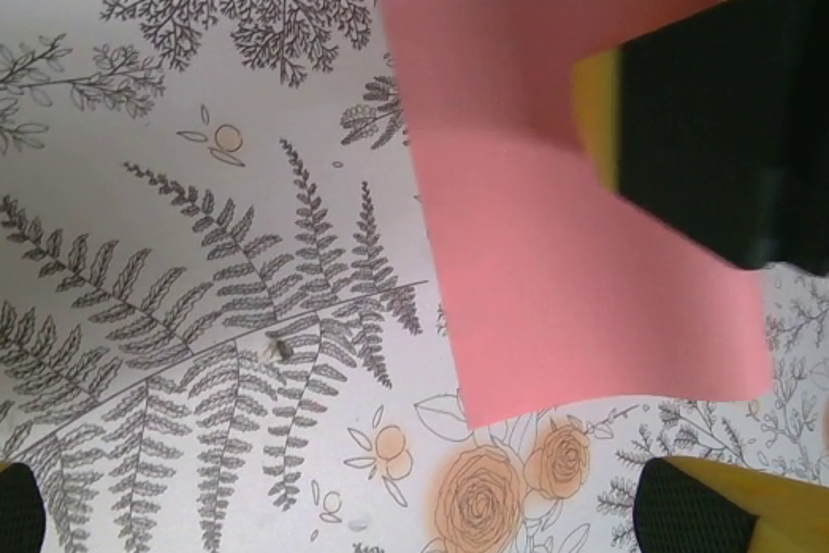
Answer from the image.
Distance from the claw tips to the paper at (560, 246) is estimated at 5 inches.
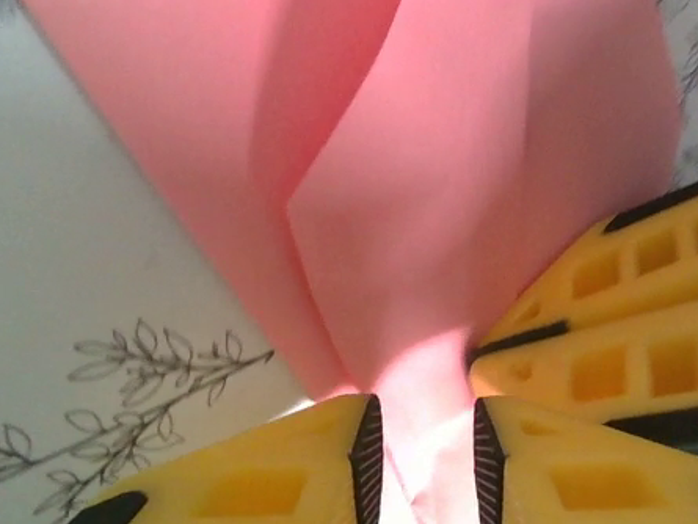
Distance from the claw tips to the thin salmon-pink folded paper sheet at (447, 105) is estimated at 2 inches.
